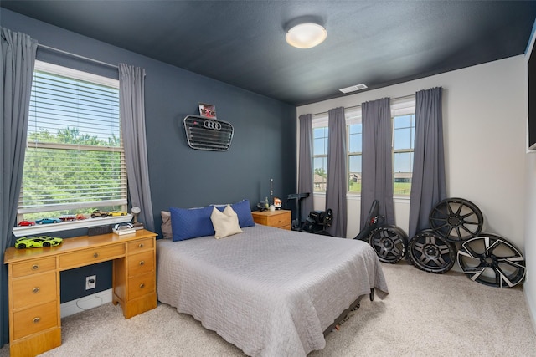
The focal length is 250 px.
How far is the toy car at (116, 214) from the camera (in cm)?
275.8
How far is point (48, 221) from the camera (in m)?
2.33
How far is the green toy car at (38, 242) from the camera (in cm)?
210.2
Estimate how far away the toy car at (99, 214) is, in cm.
266.0
